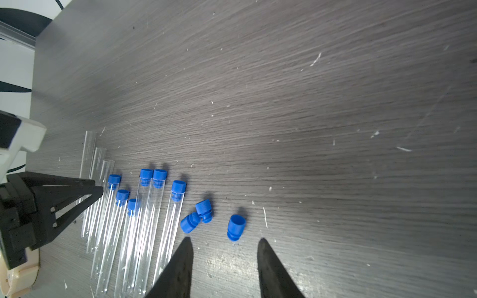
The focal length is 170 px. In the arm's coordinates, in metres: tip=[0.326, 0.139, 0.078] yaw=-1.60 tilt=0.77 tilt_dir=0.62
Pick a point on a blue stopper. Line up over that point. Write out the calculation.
Blue stopper: pixel (237, 221)
Where the gripper would land: (231, 245)
Offset right in the image: about -0.026 m (as if seen from straight overhead; perspective puts the point's pixel right of the landing spot)
Offset up in the image: about -0.004 m
Image right, in the arm's axes = (cos(yaw), sin(yaw)) = (cos(-1.60), sin(-1.60)) = (-0.029, -1.000)
Image up, in the arm's axes = (-sin(yaw), cos(yaw)) = (1.000, -0.029)
Move = offset right * image right + offset up * image up = -0.026 * (-0.029, -1.000) + (-0.004) * (1.000, -0.029) = (-0.003, 0.026) m
New position = tip + move = (0.326, 0.139) + (-0.003, 0.026) = (0.323, 0.165) m
Length of the move = sqrt((-0.003)^2 + 0.026^2) = 0.026 m
Lined up already (within 0.02 m)? 0.026 >= 0.02, so no
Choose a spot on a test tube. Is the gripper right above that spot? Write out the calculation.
Test tube: pixel (173, 215)
Where the gripper would land: (231, 245)
Offset right in the image: about -0.123 m
Offset up in the image: about -0.013 m (as if seen from straight overhead; perspective puts the point's pixel above the landing spot)
Image right, in the arm's axes = (cos(yaw), sin(yaw)) = (cos(-1.60), sin(-1.60)) = (-0.029, -1.000)
Image up, in the arm's axes = (-sin(yaw), cos(yaw)) = (1.000, -0.029)
Move = offset right * image right + offset up * image up = -0.123 * (-0.029, -1.000) + (-0.013) * (1.000, -0.029) = (-0.009, 0.123) m
New position = tip + move = (0.326, 0.139) + (-0.009, 0.123) = (0.317, 0.262) m
Length of the move = sqrt((-0.009)^2 + 0.123^2) = 0.123 m
Lined up (within 0.02 m)? 0.123 >= 0.02, so no
